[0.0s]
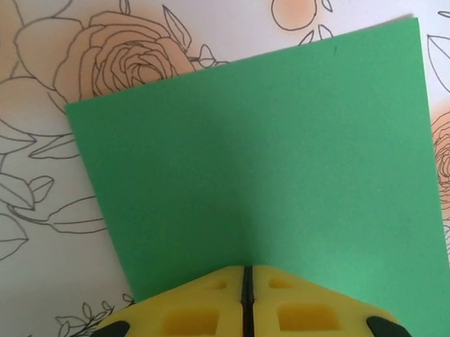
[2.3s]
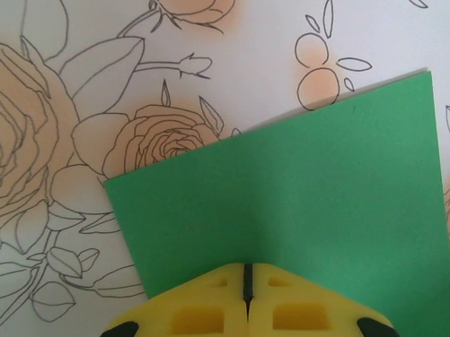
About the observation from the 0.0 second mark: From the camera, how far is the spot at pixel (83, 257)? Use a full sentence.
The distance between the camera and the spot at pixel (83, 257) comes out to 0.080 m.
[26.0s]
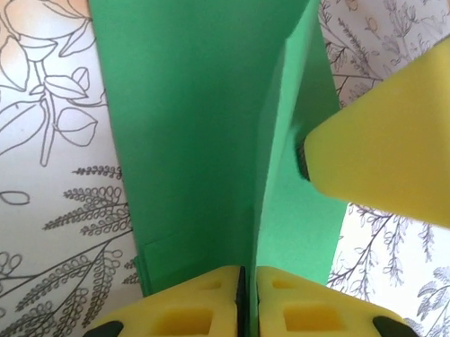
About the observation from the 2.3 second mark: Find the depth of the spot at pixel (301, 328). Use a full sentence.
Along the camera's viewing axis, the spot at pixel (301, 328) is 0.072 m out.
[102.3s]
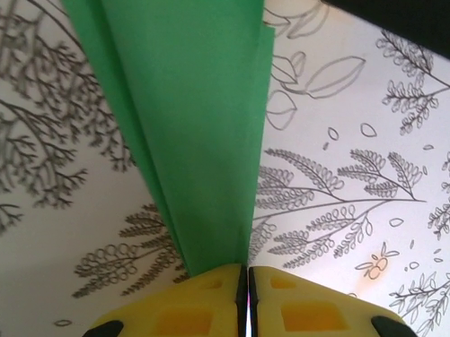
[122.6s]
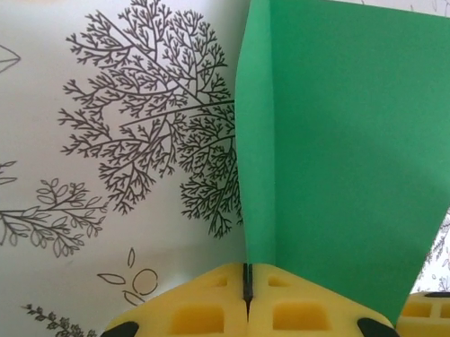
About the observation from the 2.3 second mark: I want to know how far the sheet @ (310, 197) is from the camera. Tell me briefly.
From the lens, the sheet @ (310, 197) is about 0.095 m away.
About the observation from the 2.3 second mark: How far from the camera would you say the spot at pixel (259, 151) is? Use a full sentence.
The distance between the camera and the spot at pixel (259, 151) comes out to 0.088 m.
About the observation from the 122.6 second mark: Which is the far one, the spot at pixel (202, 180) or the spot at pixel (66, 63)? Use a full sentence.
Between the spot at pixel (202, 180) and the spot at pixel (66, 63), the more distant from the lens is the spot at pixel (202, 180).
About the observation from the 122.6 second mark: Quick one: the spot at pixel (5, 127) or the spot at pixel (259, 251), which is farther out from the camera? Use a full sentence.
Between the spot at pixel (259, 251) and the spot at pixel (5, 127), the greater distance from the camera belongs to the spot at pixel (259, 251).
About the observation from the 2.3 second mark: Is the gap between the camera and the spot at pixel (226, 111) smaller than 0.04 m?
No
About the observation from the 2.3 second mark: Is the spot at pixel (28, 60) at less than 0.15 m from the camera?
Yes
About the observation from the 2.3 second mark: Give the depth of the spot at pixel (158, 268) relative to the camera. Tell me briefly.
The spot at pixel (158, 268) sits 0.088 m from the camera.
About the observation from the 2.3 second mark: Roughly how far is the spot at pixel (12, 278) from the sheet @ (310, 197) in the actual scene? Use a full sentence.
Measured in 3D, the distance from the spot at pixel (12, 278) to the sheet @ (310, 197) is 0.074 m.
